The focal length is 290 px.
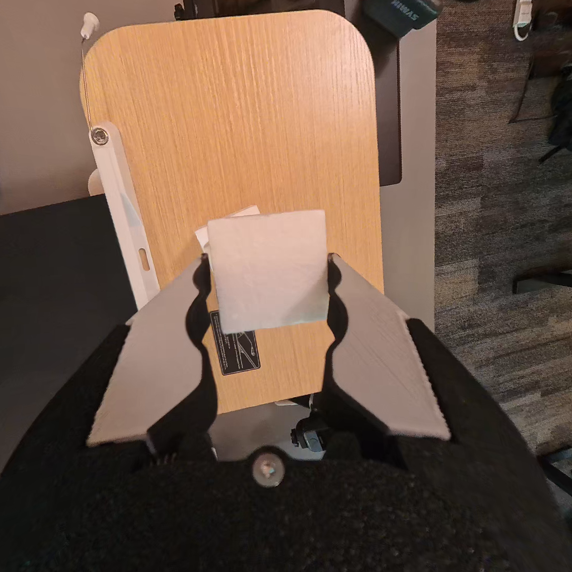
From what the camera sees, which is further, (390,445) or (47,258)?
(47,258)

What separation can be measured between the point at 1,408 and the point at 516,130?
204.3cm

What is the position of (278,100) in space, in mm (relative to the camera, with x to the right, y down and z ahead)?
(-7, -154, 238)

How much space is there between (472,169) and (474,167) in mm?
13

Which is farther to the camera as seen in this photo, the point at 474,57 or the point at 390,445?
the point at 474,57

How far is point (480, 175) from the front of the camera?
1446 mm

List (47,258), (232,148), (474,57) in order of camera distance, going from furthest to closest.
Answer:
1. (474,57)
2. (47,258)
3. (232,148)

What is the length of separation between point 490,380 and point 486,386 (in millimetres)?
40

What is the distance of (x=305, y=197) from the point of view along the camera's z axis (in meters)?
0.262

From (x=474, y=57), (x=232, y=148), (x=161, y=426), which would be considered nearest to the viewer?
(x=161, y=426)

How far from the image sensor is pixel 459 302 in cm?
159.1

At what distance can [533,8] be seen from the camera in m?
1.320

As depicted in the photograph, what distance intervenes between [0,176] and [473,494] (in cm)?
51.6

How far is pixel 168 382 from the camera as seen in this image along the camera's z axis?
70 millimetres

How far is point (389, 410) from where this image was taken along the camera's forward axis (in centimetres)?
6.8

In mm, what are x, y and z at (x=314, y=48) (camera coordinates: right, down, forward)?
(22, -193, 235)

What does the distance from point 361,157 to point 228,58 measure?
135mm

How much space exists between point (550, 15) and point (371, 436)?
2083mm

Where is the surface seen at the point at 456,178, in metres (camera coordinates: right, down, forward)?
(0.803, -0.510, 1.415)

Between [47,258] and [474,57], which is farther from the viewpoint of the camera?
[474,57]

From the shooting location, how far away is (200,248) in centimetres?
25.5

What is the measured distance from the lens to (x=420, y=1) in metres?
0.347

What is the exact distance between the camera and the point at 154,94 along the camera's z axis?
219 millimetres
